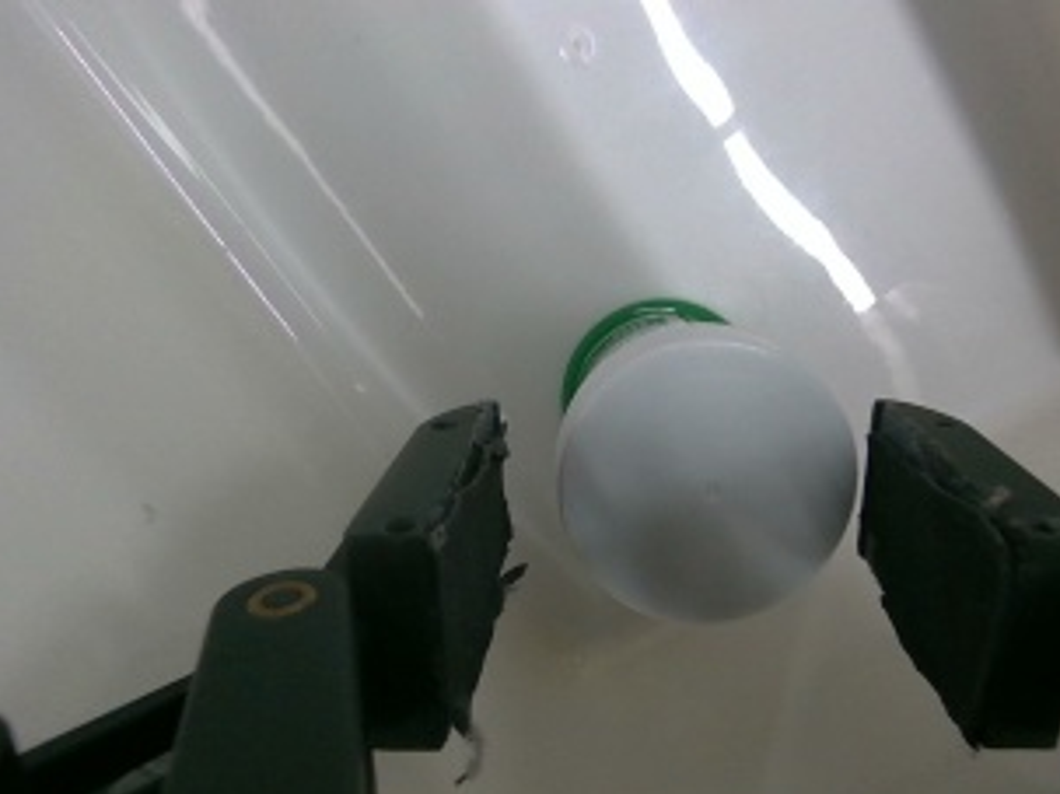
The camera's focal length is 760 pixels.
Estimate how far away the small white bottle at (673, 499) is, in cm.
8.9
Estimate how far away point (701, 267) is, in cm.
15.0
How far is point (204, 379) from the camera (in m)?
0.148
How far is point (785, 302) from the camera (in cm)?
15.2
